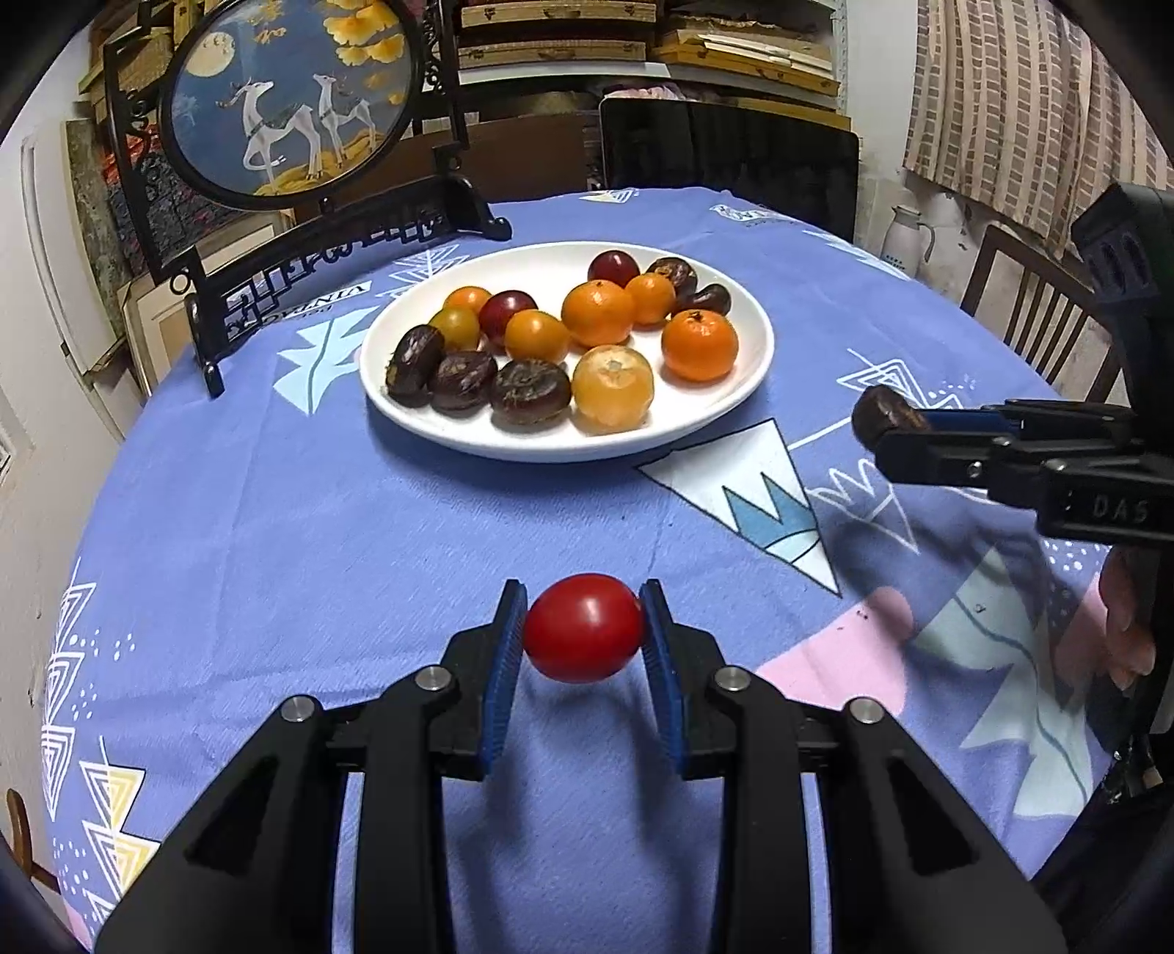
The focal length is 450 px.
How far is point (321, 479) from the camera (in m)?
0.223
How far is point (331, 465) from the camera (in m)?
0.230
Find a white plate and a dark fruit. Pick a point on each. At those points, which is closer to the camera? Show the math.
White plate: at (548, 269), depth ≈ 35.0 cm
Dark fruit: at (532, 389), depth ≈ 21.7 cm
Depths: 21.7 < 35.0
Closer to the camera: dark fruit
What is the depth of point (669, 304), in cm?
28.3
